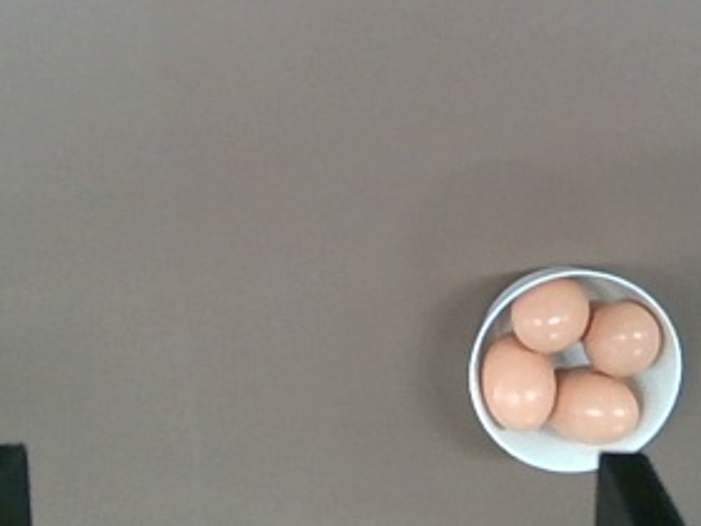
Question: Would you advise leaving a bigger empty area for the bowl @ <537, 447> than for the brown egg @ <597, 410> on a desk?
Answer: yes

Question: Which side edge, left or right, could the brown egg @ <597, 410> reach only after the longer sideways trip?
Answer: left

